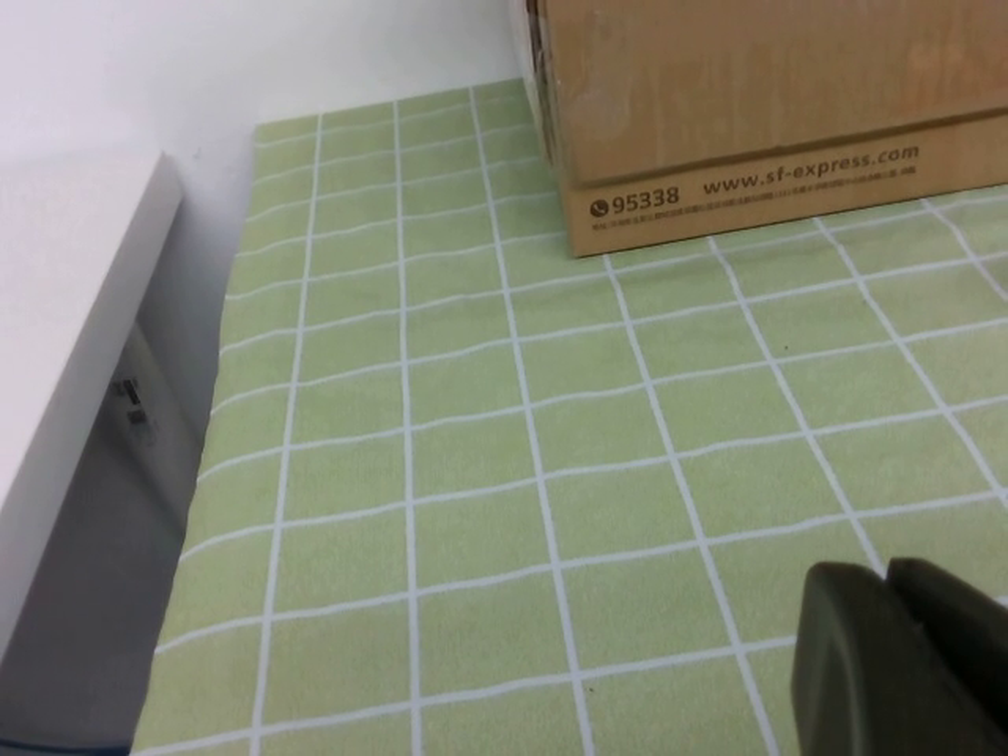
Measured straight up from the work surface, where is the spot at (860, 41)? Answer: 9.1 cm
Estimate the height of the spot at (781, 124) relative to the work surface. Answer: 5.9 cm
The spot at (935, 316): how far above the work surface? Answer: 0.0 cm
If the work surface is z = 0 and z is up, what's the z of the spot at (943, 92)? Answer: 6.0 cm
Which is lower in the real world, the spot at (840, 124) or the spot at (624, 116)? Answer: the spot at (840, 124)
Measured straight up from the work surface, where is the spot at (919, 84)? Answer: 6.6 cm
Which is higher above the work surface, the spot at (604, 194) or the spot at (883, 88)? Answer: the spot at (883, 88)
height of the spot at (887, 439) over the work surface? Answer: 0.0 cm
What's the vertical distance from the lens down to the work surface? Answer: 26.8 cm
